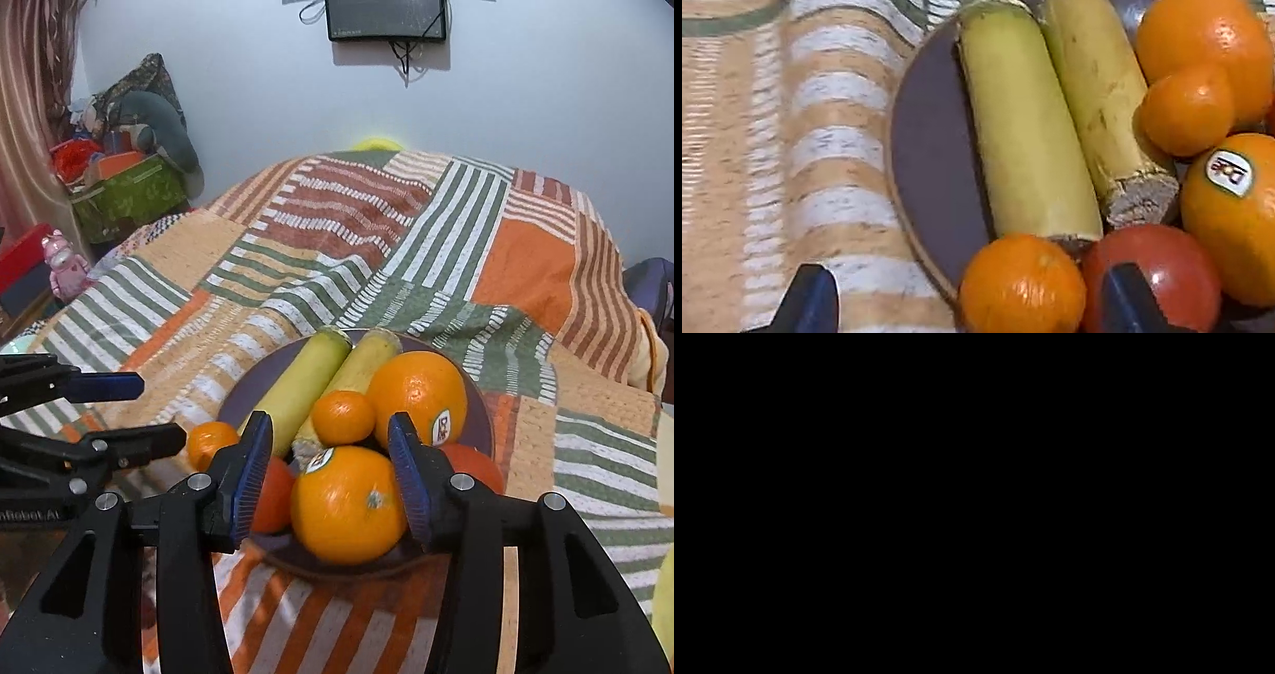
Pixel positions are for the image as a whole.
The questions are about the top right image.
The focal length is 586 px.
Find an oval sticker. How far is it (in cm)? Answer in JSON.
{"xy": [1231, 173], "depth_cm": 17.8}
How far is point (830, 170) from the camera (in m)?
0.198
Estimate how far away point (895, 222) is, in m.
0.199
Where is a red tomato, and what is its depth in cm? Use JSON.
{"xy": [1171, 286], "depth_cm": 16.6}
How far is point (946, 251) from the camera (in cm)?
19.6
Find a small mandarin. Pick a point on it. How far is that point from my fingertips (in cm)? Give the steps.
Where the fingertips would meet: pixel (971, 281), depth ≈ 13.1 cm
Small mandarin: pixel (1186, 110), depth ≈ 18.5 cm
Forward = object depth − fingertip depth = 18.5 − 13.1 = 5.4 cm
Right of the fingertips ≈ 7.2 cm
Down from the fingertips ≈ -4.1 cm
Straight-line distance = √(forward² + right² + down²) = √(5.4² + 7.2² + (-4.1)²) = 9.9 cm
